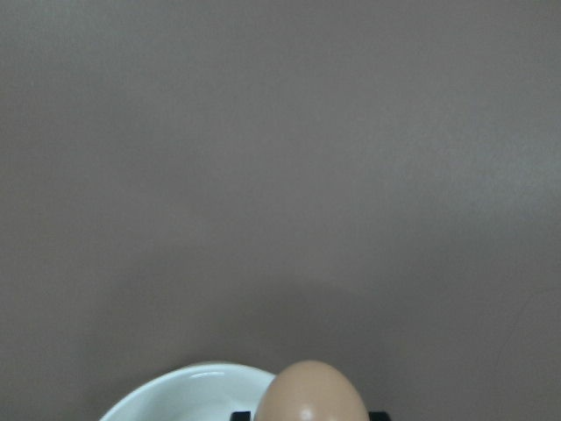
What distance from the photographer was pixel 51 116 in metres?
0.223

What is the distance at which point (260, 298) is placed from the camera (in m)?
0.235

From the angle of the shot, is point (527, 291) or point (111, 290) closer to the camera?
point (111, 290)

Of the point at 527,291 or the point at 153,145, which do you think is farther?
the point at 527,291

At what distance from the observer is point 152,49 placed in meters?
0.237

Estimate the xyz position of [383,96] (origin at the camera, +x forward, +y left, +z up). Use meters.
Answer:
(0.263, -0.066, 0.075)

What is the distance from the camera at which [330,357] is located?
24.0 centimetres

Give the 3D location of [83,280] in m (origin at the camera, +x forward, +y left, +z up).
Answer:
(0.218, 0.106, -0.036)

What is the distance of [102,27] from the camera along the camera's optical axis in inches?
9.15

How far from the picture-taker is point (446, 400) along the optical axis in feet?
0.824

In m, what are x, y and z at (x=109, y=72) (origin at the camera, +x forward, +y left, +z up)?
(0.231, 0.097, 0.080)

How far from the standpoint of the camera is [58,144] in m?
0.222

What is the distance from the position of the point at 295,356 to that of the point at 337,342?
2.6cm

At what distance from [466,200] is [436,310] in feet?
0.244

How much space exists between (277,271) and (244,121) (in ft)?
0.299

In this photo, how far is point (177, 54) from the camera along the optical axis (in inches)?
9.44

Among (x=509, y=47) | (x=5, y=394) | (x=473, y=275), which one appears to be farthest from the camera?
(x=509, y=47)

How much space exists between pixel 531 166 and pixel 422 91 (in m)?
0.093

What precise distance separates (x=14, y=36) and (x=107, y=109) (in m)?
0.063

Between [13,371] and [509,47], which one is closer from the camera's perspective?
[13,371]

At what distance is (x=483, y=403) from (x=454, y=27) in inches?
9.76

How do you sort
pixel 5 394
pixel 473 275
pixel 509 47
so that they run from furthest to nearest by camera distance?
pixel 509 47, pixel 473 275, pixel 5 394

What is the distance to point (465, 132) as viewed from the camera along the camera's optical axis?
27.2 cm
